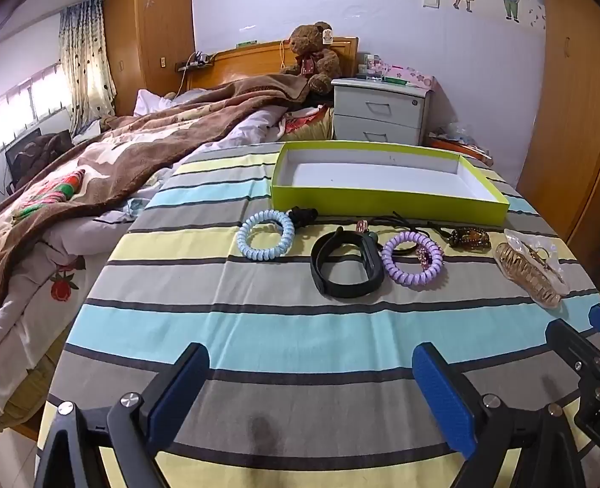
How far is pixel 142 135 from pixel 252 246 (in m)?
1.10

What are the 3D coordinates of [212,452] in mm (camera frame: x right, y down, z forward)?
(-49, 110, 102)

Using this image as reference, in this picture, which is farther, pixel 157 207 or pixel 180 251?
pixel 157 207

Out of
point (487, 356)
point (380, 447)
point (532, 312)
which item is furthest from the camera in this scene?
point (532, 312)

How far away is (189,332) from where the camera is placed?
16.5 cm

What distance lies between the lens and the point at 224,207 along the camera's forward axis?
0.950ft

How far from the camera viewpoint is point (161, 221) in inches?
11.00

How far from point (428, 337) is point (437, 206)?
15.1 centimetres

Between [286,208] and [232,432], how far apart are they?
205 mm

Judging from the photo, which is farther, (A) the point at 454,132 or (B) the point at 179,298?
(A) the point at 454,132

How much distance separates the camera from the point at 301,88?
1105 mm

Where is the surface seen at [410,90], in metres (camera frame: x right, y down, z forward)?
(0.435, -0.634, 0.858)

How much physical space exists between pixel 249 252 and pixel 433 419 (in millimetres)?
185

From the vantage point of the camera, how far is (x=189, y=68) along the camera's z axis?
5.372 ft

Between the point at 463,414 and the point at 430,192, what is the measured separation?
302 mm

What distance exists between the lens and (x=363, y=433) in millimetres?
109

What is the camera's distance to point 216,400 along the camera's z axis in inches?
5.00

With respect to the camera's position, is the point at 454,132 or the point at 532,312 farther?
the point at 454,132

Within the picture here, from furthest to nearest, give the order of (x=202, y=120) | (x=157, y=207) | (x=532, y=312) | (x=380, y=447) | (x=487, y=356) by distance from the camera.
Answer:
(x=202, y=120), (x=157, y=207), (x=532, y=312), (x=487, y=356), (x=380, y=447)

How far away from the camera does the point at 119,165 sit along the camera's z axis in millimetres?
597

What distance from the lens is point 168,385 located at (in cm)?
7.4

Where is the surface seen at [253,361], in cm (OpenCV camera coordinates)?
(-2.9, 7.2, 14.8)

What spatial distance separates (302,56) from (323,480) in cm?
149.7
